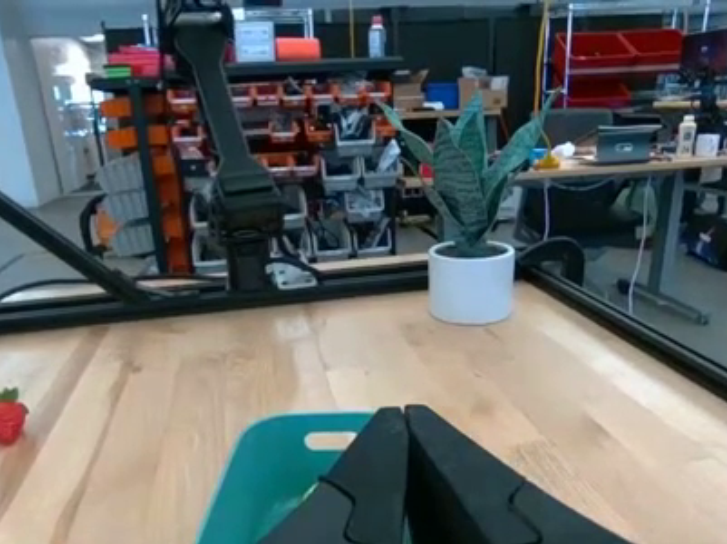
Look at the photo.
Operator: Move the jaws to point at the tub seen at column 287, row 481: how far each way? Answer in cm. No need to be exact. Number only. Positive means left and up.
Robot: (+5, -16)
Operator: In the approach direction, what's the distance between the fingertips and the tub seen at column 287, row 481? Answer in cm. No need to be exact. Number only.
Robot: 21
